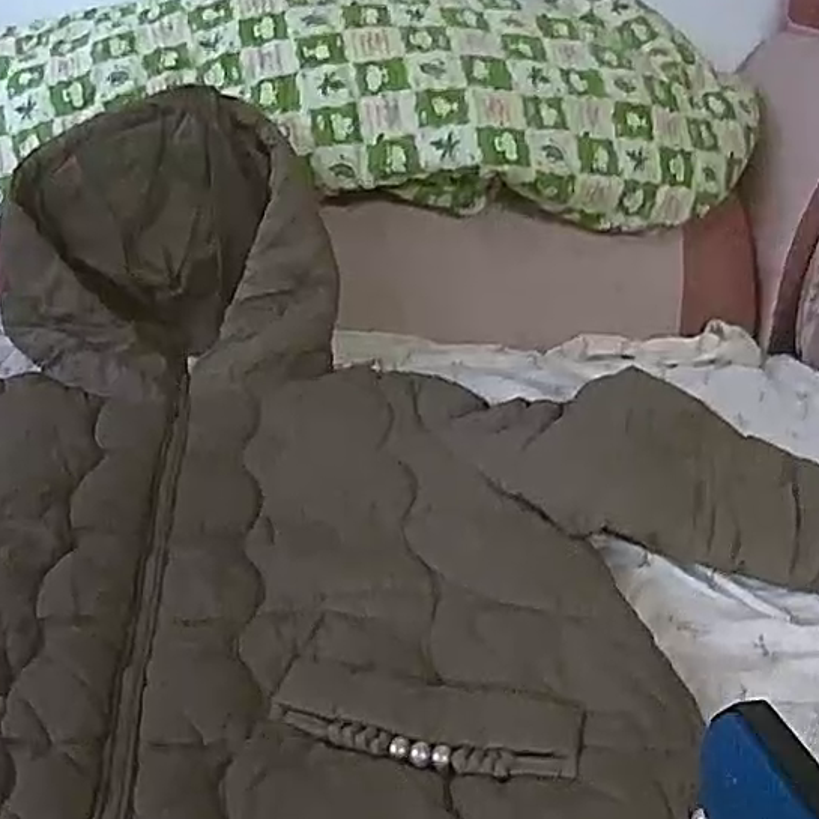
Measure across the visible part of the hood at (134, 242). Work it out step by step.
Actual span ≈ 27.3 cm
Edge pixels: (0, 257), (322, 223)
Apparent span = sqrt((322 - 0)^2 + (257 - 223)^2) = 324 px
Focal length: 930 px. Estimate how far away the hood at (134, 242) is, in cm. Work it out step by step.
Depth = focal length * actual span / apparent span = 930 * 27.3 / 324 = 78.4 cm
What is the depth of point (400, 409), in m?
0.696
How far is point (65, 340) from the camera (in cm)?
75.1
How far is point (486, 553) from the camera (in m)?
0.528
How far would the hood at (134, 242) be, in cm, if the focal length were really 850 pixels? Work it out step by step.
Depth = focal length * actual span / apparent span = 850 * 27.3 / 324 = 71.6 cm
